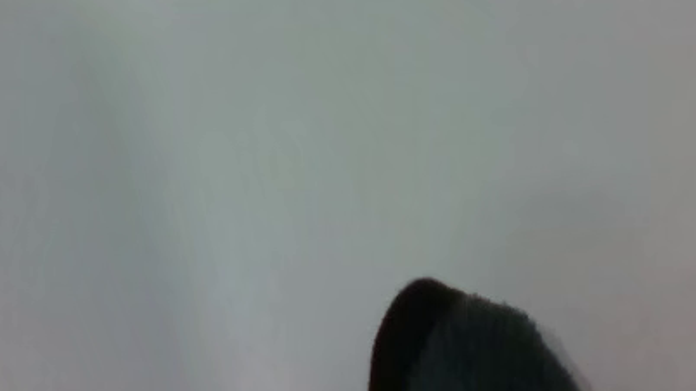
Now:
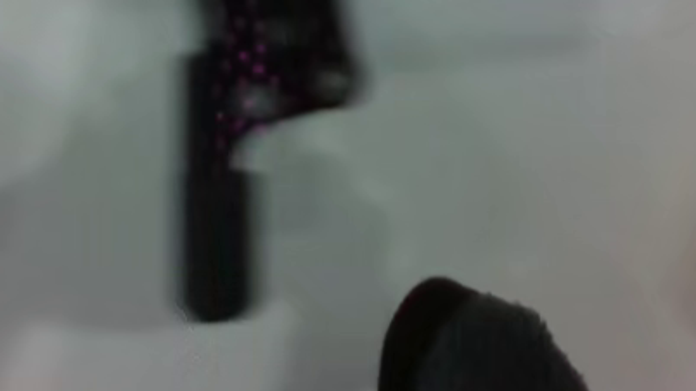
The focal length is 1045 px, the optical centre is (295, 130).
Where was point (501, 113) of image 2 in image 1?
out of view
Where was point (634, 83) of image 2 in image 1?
out of view
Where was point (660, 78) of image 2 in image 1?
out of view
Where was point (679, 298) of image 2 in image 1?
out of view
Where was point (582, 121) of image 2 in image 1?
out of view
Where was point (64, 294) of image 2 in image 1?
out of view
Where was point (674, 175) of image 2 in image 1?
out of view
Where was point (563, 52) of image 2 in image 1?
out of view
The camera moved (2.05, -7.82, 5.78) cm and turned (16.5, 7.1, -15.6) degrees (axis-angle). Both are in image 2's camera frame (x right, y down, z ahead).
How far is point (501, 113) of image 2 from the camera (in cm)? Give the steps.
Match in image 1: out of view, so can't triangulate
Estimated depth ~ 26.1 cm
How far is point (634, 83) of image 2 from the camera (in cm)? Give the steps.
Match in image 1: out of view, so can't triangulate
Estimated depth ~ 27.0 cm
